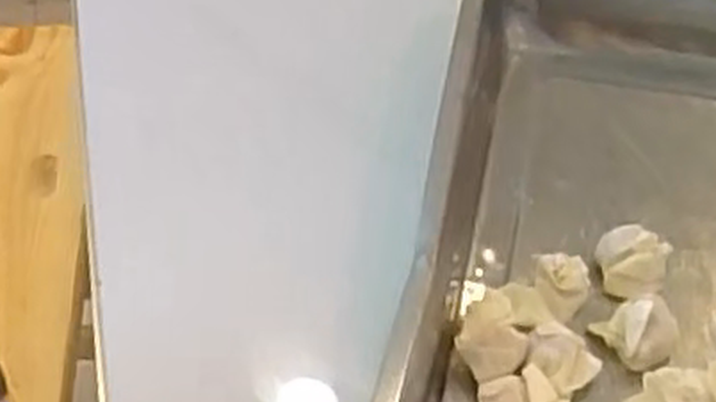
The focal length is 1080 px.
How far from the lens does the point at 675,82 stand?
0.547 m

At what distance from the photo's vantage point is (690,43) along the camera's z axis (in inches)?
21.47

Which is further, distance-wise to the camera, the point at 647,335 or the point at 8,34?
the point at 8,34

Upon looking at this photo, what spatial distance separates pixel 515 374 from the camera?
435mm

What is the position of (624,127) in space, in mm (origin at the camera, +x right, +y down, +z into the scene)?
(134, -37, 548)

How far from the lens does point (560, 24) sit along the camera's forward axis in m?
0.547

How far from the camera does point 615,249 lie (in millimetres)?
476

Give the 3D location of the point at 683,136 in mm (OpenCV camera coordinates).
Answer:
(162, -32, 542)

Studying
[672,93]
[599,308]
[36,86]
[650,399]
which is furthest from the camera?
[36,86]

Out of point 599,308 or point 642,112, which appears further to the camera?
point 642,112

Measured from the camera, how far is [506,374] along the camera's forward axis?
0.434 m

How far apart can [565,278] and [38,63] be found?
61.6 centimetres

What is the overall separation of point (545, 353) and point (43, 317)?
1.543 ft

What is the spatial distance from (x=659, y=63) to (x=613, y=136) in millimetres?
43

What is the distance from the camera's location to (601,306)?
47.7 cm

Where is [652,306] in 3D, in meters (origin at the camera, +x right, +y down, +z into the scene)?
(0.121, 0.044, 0.443)

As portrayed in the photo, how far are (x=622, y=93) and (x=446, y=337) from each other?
0.176 meters

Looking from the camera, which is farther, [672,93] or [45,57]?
[45,57]

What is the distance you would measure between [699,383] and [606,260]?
0.231 ft

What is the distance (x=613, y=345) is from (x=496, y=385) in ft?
0.184

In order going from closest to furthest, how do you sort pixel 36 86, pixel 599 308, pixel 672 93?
1. pixel 599 308
2. pixel 672 93
3. pixel 36 86

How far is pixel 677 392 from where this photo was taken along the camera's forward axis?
0.430 meters

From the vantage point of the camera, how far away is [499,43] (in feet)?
1.789
